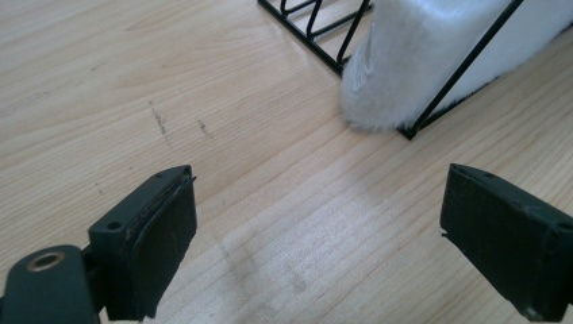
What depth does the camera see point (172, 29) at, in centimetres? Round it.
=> About 22 centimetres.
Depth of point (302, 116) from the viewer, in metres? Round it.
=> About 0.17 metres.
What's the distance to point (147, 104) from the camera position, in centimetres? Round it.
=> About 18 centimetres.
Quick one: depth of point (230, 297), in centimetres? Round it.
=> About 13 centimetres.
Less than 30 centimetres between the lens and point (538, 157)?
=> Yes.
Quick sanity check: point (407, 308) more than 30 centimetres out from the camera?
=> No.
